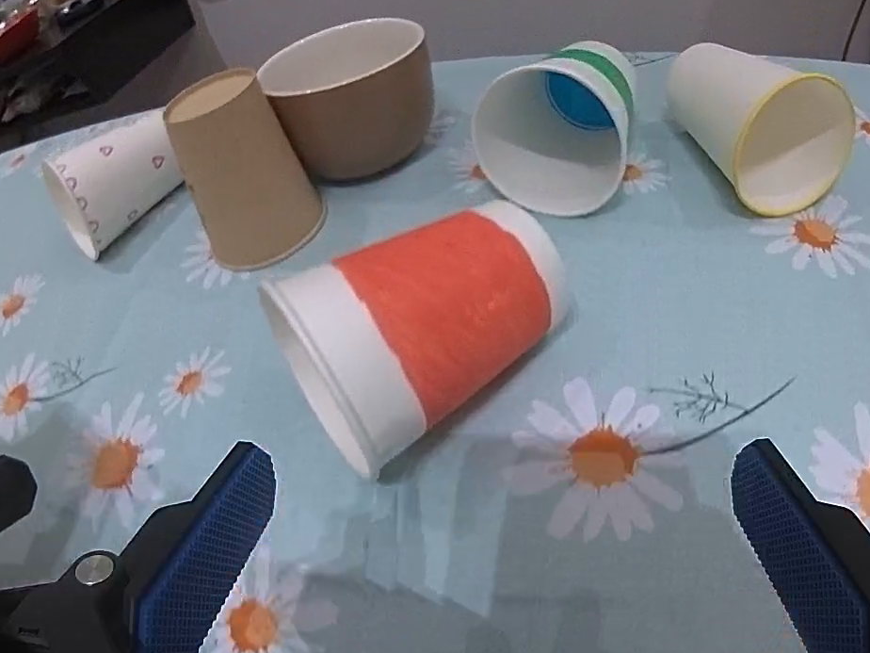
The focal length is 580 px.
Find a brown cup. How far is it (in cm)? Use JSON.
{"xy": [259, 205], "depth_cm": 26.3}
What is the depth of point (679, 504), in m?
0.171
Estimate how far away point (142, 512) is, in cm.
18.5
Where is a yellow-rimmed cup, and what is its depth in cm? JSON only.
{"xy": [777, 128], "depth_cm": 24.2}
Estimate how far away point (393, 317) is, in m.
0.163
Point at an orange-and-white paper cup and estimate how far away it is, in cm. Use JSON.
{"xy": [390, 333], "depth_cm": 16.1}
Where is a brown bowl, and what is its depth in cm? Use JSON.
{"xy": [353, 90], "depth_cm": 26.7}
